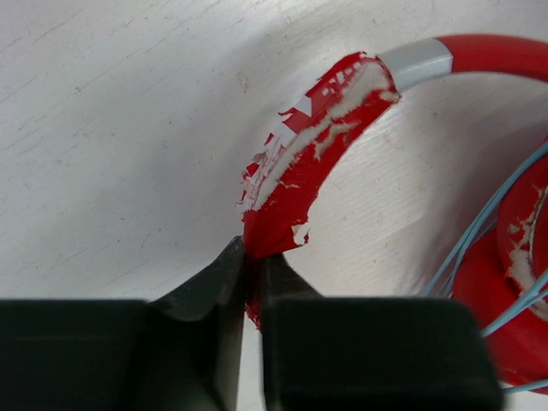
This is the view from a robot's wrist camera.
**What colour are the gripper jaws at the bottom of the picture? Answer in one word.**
Black

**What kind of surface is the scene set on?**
A scuffed white tabletop

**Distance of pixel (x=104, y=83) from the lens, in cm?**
approx. 14.1 cm

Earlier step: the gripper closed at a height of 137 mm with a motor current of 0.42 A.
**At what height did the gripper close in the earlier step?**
137 mm

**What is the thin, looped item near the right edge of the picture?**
It is a light blue cable or cord.

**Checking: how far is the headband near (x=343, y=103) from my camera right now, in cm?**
approx. 9.6 cm

